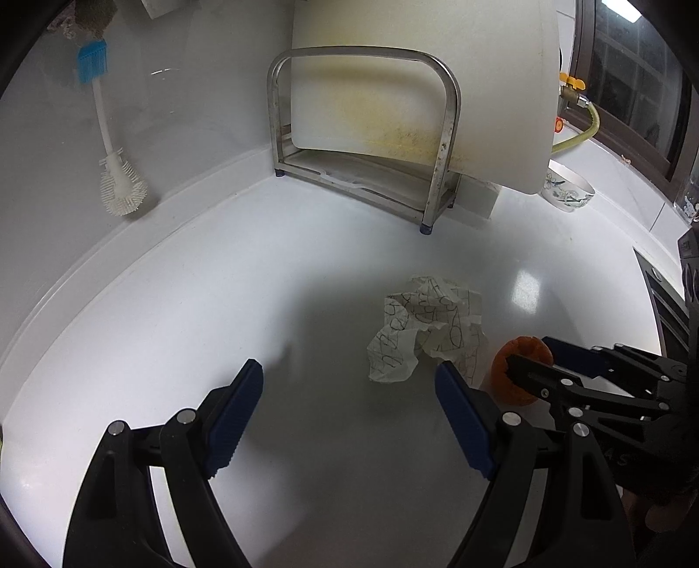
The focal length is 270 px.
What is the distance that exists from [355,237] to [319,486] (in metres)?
0.202

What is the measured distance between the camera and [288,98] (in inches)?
9.89

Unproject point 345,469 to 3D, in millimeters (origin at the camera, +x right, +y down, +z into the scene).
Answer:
(-2, 94, 121)

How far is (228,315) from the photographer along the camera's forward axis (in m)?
0.182

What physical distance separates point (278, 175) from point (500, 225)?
0.287 m

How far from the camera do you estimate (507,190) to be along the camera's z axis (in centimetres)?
34.1

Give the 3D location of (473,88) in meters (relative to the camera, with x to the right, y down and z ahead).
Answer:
(0.096, -0.159, 0.146)

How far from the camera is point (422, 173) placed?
0.871 ft

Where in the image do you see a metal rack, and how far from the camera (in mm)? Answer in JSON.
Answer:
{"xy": [378, 196], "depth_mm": 258}

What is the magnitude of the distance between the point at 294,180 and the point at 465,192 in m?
0.211

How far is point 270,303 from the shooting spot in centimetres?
19.1

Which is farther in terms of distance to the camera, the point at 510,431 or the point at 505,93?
the point at 505,93

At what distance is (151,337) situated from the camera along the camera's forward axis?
0.164 m

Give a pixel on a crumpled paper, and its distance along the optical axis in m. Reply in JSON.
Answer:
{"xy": [426, 334], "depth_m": 0.129}

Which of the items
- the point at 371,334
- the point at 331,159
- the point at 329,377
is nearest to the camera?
the point at 329,377

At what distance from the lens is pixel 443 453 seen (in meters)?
0.126

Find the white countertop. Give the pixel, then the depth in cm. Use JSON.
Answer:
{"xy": [184, 306], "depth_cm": 18.5}

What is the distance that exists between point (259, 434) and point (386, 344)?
0.293 ft

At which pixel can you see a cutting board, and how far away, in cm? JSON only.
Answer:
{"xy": [420, 88], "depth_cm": 16.5}

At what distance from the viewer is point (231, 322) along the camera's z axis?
178mm

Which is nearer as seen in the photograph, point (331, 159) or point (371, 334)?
point (371, 334)
